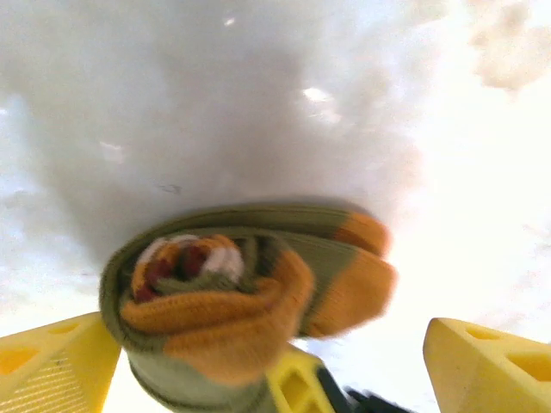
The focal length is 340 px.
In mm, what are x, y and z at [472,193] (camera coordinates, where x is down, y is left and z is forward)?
(-8, -94, 155)

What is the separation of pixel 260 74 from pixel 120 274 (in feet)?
0.241

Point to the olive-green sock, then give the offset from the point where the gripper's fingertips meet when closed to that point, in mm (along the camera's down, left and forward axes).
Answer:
(241, 292), offset (-11, 9, 2)

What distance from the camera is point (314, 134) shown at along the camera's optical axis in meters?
0.111

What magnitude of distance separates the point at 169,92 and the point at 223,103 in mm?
15

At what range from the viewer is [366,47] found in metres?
0.098

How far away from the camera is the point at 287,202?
12.6 centimetres

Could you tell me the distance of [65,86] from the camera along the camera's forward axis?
81 mm

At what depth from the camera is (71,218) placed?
103mm

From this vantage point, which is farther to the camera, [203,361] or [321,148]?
[321,148]

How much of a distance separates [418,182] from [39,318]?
15.7 cm

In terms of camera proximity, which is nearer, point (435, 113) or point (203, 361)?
point (203, 361)

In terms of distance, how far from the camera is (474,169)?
0.477 ft

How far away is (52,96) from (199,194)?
0.048 m

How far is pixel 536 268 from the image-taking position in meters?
0.228

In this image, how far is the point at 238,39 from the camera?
0.087 m

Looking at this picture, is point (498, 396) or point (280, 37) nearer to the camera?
point (498, 396)

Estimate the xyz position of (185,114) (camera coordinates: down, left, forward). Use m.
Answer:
(-0.026, 0.024, 0.094)
